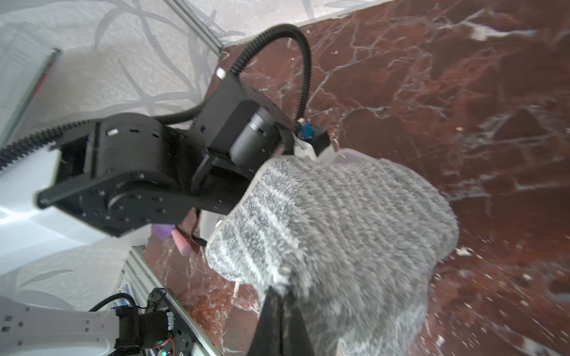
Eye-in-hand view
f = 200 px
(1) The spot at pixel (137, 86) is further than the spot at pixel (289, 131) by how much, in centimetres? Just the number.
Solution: 43.0
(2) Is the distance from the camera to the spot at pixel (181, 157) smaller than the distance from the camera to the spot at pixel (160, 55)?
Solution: Yes
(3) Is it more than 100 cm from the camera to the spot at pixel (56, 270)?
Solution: No
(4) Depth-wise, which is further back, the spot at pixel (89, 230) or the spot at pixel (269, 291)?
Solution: spot at pixel (89, 230)
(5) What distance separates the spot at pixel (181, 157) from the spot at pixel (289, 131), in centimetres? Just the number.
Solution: 9.8
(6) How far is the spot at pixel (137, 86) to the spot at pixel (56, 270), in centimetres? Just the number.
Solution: 53.0
